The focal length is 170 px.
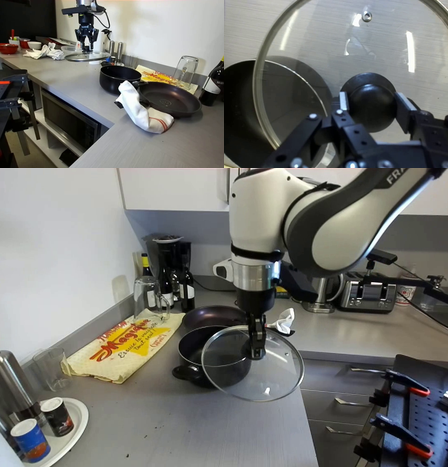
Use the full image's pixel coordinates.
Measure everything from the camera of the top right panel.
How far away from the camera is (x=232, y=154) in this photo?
353 millimetres

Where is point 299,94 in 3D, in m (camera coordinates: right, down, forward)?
(-0.046, 0.014, 0.216)

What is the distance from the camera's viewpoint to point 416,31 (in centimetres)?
34.0

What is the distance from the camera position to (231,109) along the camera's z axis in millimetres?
388

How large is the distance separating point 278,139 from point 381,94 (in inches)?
5.83

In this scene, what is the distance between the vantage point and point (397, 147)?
9.4 cm

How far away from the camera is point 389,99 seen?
0.152 m

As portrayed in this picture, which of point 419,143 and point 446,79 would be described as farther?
point 446,79

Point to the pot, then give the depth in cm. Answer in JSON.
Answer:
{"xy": [231, 100], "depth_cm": 38.4}

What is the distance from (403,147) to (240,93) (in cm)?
39.9

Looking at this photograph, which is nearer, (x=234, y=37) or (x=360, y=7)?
(x=360, y=7)

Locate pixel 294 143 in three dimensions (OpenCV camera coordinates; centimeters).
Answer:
(-2.3, 3.3, 9.5)

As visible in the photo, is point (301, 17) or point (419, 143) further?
point (301, 17)

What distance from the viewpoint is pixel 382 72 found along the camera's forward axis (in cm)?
37.2

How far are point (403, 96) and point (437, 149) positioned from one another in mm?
74

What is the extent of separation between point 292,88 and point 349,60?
0.194 m

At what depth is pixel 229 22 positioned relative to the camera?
0.405m

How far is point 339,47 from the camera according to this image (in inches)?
14.76
